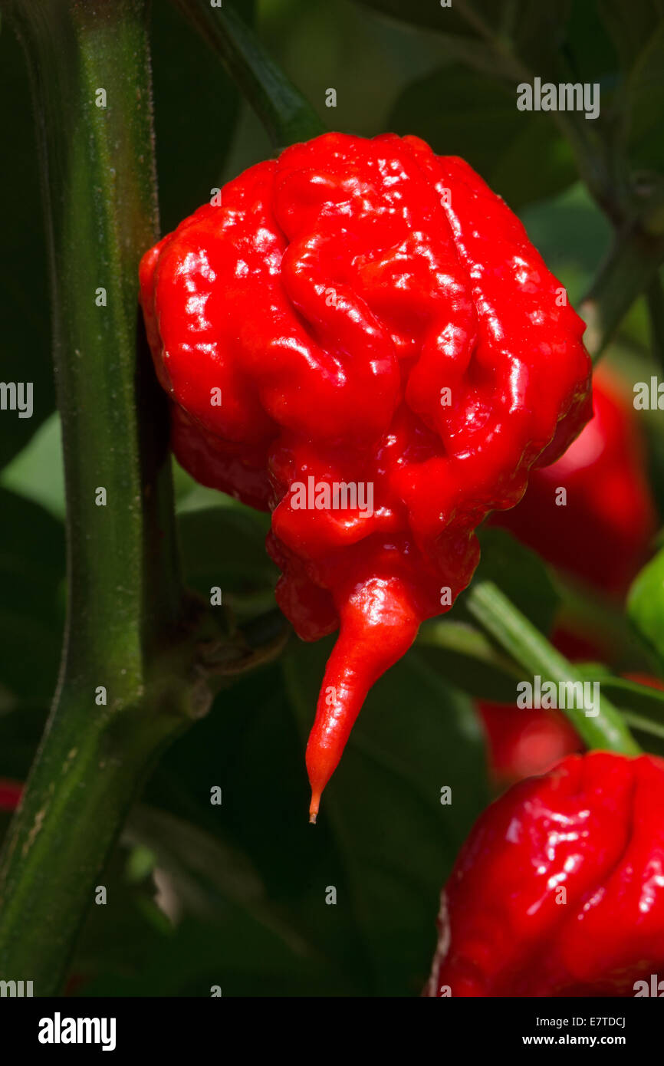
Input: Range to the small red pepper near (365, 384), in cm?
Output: The camera is 15.9 cm from the small red pepper near (365, 384).
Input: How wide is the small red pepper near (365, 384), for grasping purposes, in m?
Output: Something like 0.035 m.
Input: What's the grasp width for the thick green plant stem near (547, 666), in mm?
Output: Looks like 4 mm.
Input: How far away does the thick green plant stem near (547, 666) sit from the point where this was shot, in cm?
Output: 19.1 cm from the camera.
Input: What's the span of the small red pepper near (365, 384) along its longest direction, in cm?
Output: It's about 5.7 cm long.
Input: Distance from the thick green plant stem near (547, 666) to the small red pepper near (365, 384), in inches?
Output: 1.8 in
